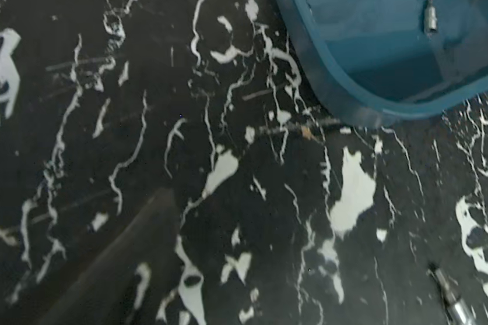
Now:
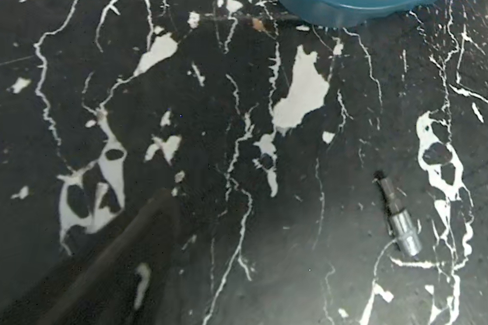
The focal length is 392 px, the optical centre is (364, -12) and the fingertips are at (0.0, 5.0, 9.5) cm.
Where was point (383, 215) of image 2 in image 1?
[441, 306]
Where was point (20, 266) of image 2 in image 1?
out of view
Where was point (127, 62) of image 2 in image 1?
[195, 184]
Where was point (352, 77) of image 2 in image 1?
[394, 172]
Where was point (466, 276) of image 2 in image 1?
out of view
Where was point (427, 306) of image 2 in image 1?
out of view
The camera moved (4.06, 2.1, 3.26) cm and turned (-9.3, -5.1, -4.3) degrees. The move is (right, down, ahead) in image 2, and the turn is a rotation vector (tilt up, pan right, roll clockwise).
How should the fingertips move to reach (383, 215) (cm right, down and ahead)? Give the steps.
Match in image 1: (441, 306)
Lens distortion: small
Without the rotation = (441, 306) rotated by (9.3, 5.1, 4.3) degrees = (448, 222)
Shift in x = 448 - 383 = 65 px
Pixels from centre = 448 - 364 = 84 px
Depth = (focal length * move right - pixels from centre * move ahead) / shift = (392 * 4.06 - 84 * 3.26) / 65 = (1591.52 - 273.84) / 65 = 1317.68 / 65 = 20.3 cm
Right of the camera: about 1.0 cm
Down from the camera: about 11.0 cm
Offset = (right, down, depth) - fingertips = (1.0, 11.0, 20.3) - (0.0, 5.0, 9.5) = (1.0, 6.0, 10.8) cm
Between the fingers? no
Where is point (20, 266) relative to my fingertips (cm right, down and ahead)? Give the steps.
Match in image 1: out of view, so can't triangulate
Estimated depth: about 15.2 cm
Right of the camera: about -13.4 cm
Down from the camera: about 10.2 cm
Offset = (right, down, depth) - fingertips = (-13.4, 10.2, 15.2) - (0.0, 5.0, 9.5) = (-13.4, 5.2, 5.7) cm
Between the fingers? no
